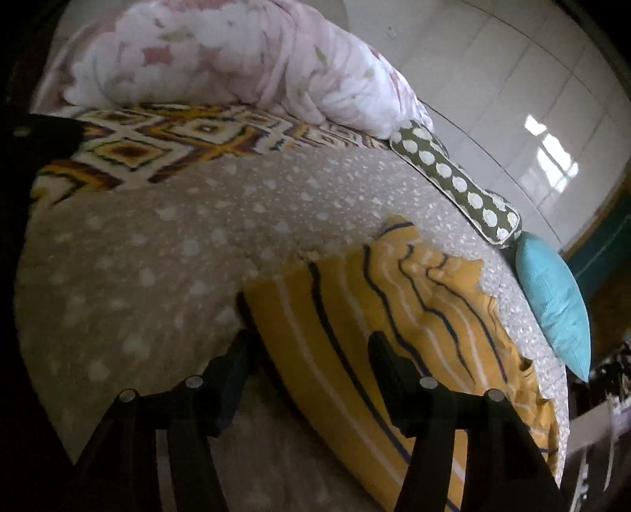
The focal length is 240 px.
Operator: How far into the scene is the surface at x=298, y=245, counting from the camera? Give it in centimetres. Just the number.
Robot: 19.6
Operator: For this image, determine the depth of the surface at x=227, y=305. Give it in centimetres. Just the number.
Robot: 13.7
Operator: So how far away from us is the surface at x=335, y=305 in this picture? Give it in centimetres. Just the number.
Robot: 14.0
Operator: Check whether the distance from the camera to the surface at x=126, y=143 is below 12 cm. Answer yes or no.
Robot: no
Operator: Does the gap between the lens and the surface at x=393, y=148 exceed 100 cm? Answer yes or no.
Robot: no
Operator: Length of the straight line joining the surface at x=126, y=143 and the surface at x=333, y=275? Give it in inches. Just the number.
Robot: 10.8
